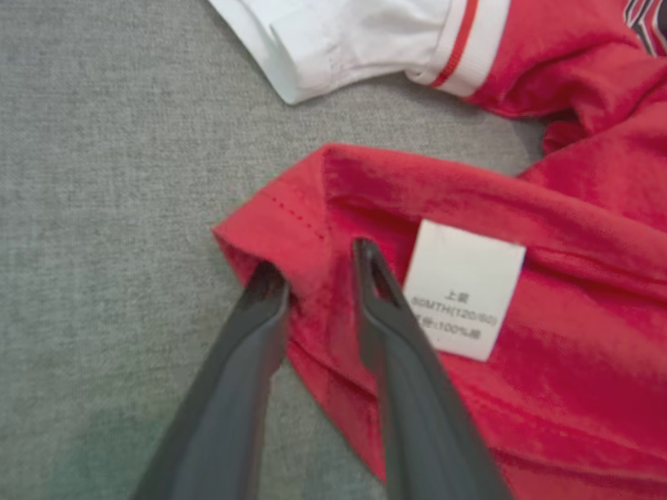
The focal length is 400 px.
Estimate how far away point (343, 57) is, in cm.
11.9
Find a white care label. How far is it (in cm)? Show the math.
Pixel: (461, 287)
Edges: (405, 277), (508, 305)
Size in pixels = √((508 - 405)² + (305 - 277)²) = 107 px
Actual size ≈ 2.7 cm
Depth = focal length · actual size / size in pixels = 400 · 2.7 / 107 = 10.1 cm
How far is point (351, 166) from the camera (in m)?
0.10
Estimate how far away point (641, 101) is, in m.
0.12
